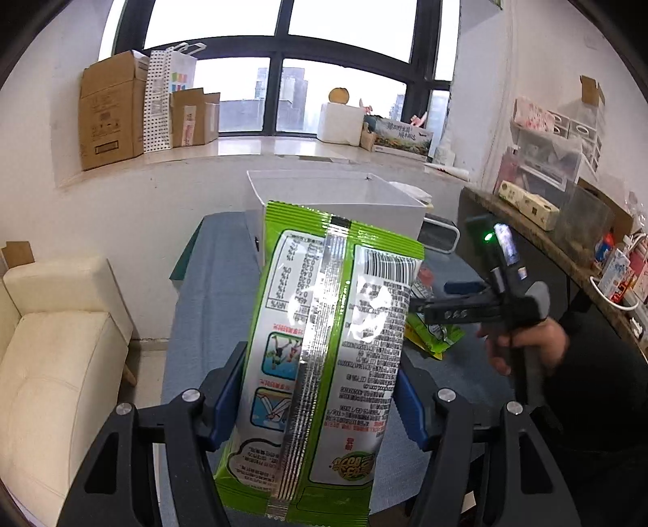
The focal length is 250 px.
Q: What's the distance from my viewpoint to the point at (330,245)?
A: about 10.7 centimeters
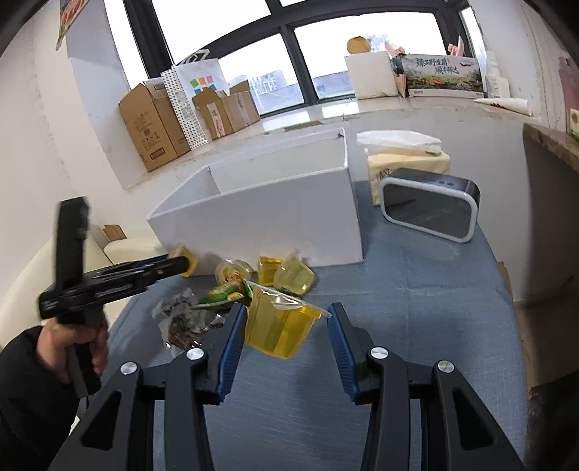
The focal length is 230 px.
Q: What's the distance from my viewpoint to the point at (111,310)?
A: about 76.8 centimeters
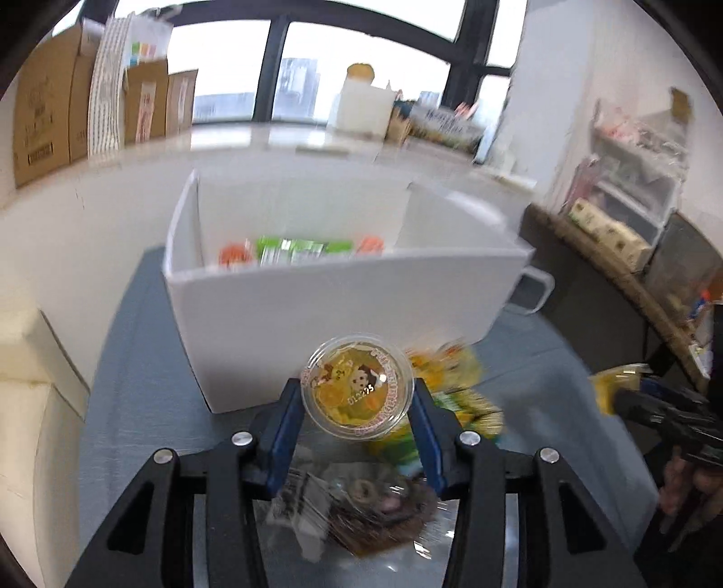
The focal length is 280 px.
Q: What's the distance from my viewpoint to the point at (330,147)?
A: about 40.7 centimeters
